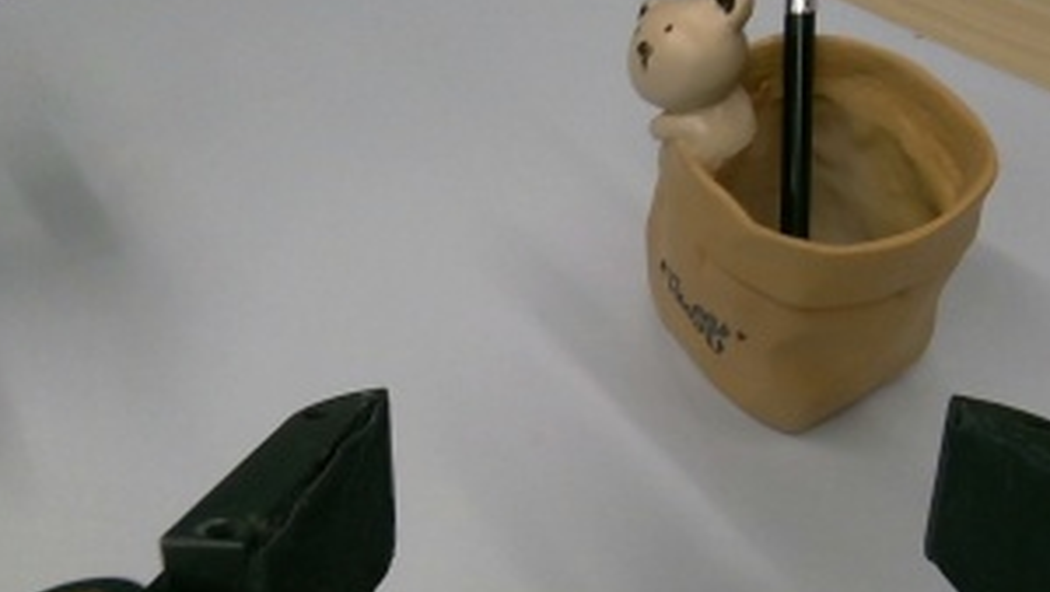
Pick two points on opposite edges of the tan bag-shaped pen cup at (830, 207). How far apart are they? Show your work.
True size ≈ 9.2 cm
Opposite edges: (695, 359), (940, 85)
Size in pixels = √((940 − 695)² + (359 − 85)²) = 368 px
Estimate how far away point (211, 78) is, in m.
0.370
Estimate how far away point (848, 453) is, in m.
0.213
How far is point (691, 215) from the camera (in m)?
0.181
